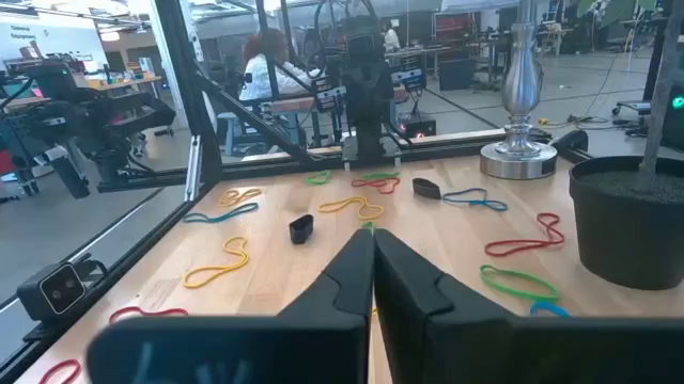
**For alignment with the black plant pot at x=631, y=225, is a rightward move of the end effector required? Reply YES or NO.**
YES

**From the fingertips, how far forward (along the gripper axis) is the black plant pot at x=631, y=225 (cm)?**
17.3

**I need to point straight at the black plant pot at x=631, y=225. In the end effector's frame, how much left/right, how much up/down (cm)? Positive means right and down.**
[23.8, 7.7]

